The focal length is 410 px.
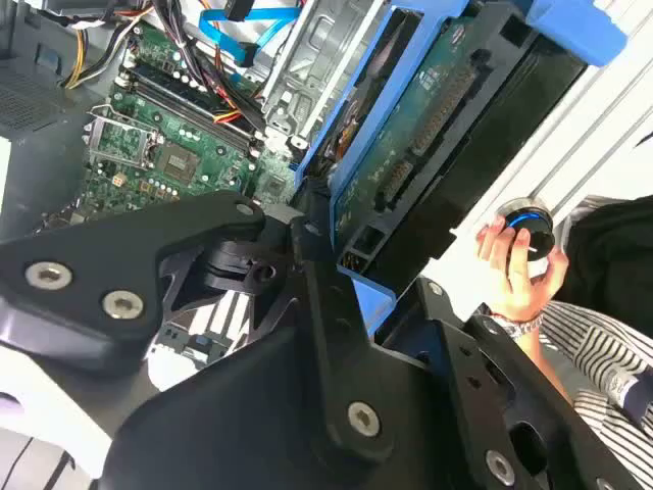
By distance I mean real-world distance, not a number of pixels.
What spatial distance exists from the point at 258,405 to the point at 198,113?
0.412 metres

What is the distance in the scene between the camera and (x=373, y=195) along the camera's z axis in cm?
11.5

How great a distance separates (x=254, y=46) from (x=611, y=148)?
42.9cm

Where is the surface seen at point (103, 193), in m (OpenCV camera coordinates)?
(-0.266, -0.060, 0.485)

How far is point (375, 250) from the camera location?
122 mm

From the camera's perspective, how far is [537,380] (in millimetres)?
101

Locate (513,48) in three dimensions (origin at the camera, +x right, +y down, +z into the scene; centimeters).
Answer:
(4.3, -4.4, 9.1)

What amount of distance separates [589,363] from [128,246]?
2.795 feet

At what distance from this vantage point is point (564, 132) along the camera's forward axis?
0.452m

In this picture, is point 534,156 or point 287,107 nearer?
point 287,107

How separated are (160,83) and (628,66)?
48.0 cm

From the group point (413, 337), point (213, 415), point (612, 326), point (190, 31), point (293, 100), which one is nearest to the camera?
point (213, 415)

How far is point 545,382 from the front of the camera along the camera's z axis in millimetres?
101

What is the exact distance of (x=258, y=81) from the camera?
16.64 inches

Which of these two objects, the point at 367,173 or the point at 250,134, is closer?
the point at 367,173

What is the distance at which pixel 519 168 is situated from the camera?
0.476m

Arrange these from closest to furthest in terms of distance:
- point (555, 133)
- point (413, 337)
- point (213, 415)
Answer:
point (213, 415), point (413, 337), point (555, 133)

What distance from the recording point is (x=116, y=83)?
0.401 m

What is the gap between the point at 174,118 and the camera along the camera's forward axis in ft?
1.427

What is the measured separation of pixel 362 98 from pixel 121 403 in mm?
142

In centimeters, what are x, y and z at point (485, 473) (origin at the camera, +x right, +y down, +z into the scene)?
(2.5, 3.6, 6.3)

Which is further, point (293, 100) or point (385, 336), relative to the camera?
point (293, 100)
